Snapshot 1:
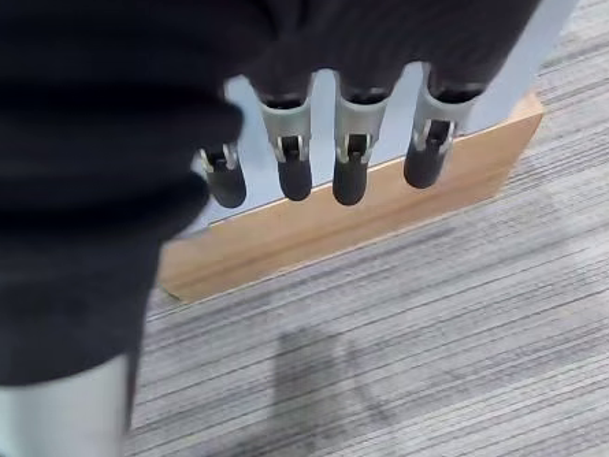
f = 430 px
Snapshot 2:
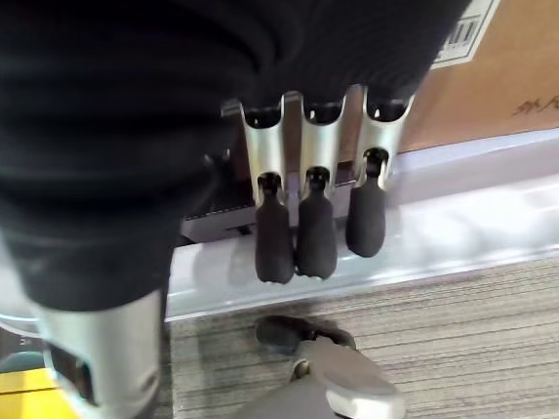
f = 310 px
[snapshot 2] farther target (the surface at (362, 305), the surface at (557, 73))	surface at (362, 305)
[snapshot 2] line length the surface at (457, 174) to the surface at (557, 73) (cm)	6.4
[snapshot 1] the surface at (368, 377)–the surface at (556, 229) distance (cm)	33.5
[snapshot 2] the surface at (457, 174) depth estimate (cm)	9.3
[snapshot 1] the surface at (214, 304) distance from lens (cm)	62.2
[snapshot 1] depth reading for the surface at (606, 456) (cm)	50.3
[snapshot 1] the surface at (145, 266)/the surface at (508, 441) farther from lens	surface at (508, 441)
